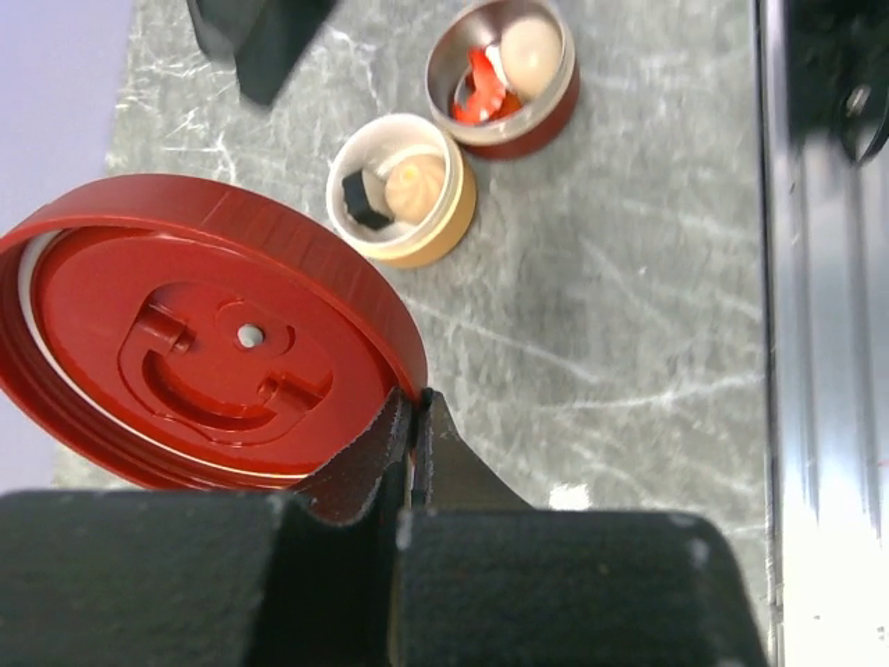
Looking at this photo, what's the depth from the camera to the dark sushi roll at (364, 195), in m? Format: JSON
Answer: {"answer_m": 0.427}
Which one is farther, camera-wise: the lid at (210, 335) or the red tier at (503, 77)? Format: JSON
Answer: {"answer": "red tier"}
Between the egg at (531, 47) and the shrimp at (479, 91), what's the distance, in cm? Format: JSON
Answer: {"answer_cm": 4.8}
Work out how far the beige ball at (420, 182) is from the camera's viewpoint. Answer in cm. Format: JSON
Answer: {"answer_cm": 41.8}
